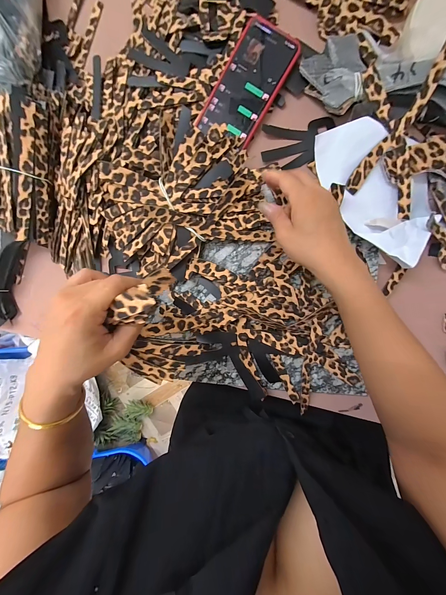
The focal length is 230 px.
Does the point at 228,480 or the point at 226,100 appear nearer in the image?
the point at 228,480

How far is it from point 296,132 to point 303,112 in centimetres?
2.9

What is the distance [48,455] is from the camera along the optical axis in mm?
234

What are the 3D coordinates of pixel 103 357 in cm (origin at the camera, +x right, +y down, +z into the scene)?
(-10.1, 5.1, 19.2)

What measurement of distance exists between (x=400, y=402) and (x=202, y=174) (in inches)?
13.46

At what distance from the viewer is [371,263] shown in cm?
31.1

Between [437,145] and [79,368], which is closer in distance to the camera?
[79,368]

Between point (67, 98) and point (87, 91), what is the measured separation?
32 millimetres

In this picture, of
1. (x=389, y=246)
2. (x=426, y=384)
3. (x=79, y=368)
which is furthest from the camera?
(x=389, y=246)

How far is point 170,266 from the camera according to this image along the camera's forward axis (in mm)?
318

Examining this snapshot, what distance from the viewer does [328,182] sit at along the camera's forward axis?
11.12 inches

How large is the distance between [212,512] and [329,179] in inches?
14.03

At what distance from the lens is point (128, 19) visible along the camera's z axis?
33.2 cm

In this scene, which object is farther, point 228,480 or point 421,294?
point 421,294

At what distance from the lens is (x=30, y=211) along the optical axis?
0.314 m

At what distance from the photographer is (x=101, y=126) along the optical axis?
0.312 m

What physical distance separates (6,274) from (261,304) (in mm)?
398

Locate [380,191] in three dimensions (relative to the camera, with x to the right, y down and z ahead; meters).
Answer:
(0.206, -0.139, 0.296)

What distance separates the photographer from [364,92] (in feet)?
0.889

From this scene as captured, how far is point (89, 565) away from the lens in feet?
0.472

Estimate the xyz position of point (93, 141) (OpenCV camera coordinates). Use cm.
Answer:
(-17.5, -21.1, 30.5)

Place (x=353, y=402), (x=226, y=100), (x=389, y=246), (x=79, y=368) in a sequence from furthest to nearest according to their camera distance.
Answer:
(x=353, y=402) > (x=226, y=100) > (x=389, y=246) > (x=79, y=368)

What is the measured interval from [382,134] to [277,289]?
0.225 meters
